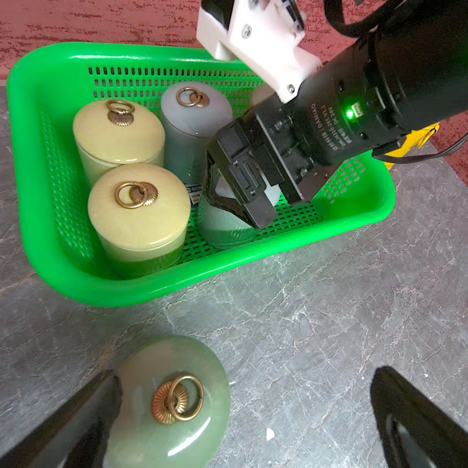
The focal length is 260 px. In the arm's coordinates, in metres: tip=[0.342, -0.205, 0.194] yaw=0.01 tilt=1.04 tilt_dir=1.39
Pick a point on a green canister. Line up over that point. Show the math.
Green canister: pixel (169, 405)
Spot straight below the gripper: (204, 390)
Offset right in the image ≈ -0.021 m
Offset up in the image ≈ -0.007 m
Image right, in the arm's axes = (cos(yaw), sin(yaw)) = (cos(0.01), sin(0.01)) = (1.000, 0.010)
Image up, in the arm's axes = (-sin(yaw), cos(yaw)) = (-0.010, 1.000)
Move = offset right × image right + offset up × image up = -0.021 × (1.000, 0.010) + (-0.007) × (-0.010, 1.000) = (-0.021, -0.007) m
New position = tip + move = (0.342, -0.205) + (-0.021, -0.007) = (0.321, -0.212) m
Distance to move = √((-0.021)² + (-0.007)²) = 0.022 m
Already lined up (within 0.02 m)? 0.022 ≥ 0.02, so no
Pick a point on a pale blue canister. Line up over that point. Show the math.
Pale blue canister: pixel (224, 231)
Spot straight below the gripper: (204, 390)
Offset right in the image ≈ 0.017 m
Offset up in the image ≈ 0.140 m
Image right, in the arm's axes = (cos(yaw), sin(yaw)) = (cos(0.01), sin(0.01)) = (1.000, 0.010)
Image up, in the arm's axes = (-sin(yaw), cos(yaw)) = (-0.010, 1.000)
Move = offset right × image right + offset up × image up = 0.017 × (1.000, 0.010) + 0.140 × (-0.010, 1.000) = (0.016, 0.140) m
New position = tip + move = (0.342, -0.205) + (0.016, 0.140) = (0.358, -0.065) m
Distance to move = √(0.016² + 0.140²) = 0.141 m
Already lined up (within 0.02 m)? 0.141 ≥ 0.02, so no
